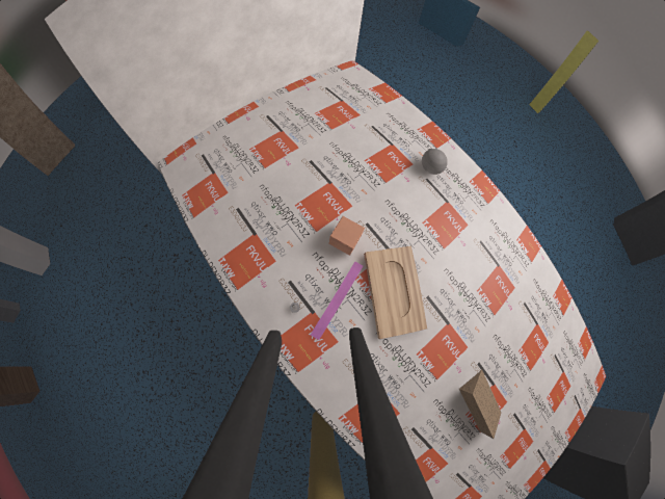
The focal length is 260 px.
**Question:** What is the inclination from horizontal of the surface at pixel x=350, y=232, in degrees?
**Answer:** 0 degrees

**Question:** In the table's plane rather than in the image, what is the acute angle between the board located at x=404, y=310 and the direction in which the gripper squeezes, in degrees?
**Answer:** 84 degrees

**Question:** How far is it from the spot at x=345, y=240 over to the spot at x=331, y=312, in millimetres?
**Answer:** 123 millimeters

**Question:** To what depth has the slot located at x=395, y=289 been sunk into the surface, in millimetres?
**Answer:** 7 millimeters

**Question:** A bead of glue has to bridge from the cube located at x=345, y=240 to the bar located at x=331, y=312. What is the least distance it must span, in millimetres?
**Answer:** 13 millimeters

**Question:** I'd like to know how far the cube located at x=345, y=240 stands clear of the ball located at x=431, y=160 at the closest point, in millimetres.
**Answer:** 203 millimeters

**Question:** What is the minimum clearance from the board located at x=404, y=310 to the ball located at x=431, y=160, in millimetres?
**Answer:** 170 millimeters

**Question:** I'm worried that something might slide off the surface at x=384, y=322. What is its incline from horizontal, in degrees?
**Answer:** 0 degrees

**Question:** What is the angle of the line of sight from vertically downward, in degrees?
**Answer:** 16 degrees

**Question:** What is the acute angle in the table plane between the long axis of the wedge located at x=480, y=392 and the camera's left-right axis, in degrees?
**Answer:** 61 degrees

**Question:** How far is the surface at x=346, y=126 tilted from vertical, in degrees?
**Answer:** 90 degrees

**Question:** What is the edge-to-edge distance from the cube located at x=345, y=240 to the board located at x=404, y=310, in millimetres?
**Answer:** 20 millimeters

